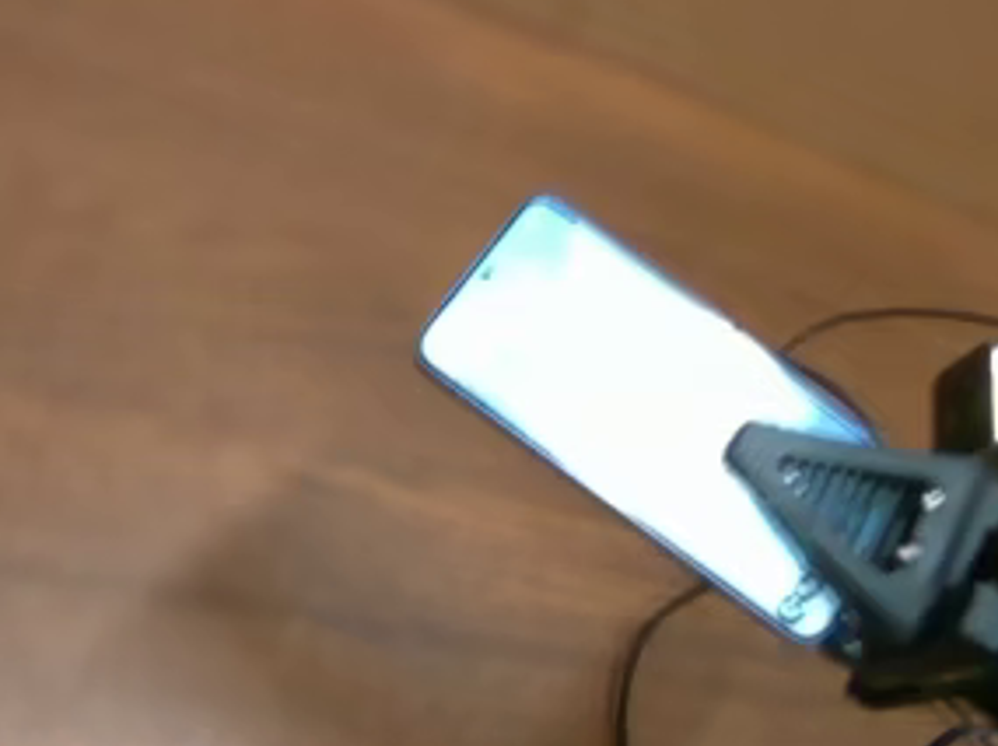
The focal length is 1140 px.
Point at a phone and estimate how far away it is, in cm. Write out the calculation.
Position in the image: (576, 344)
Edge pixels: (608, 502), (738, 328)
Size in pixels = √((738 − 608)² + (502 − 328)²) = 217 px
Physical size ≈ 7.2 cm
Depth = focal length × physical size ÷ size in pixels = 1140 × 7.2 ÷ 217 = 37.8 cm
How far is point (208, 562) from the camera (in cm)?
48.0
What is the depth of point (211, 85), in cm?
60.8
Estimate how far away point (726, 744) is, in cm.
56.7
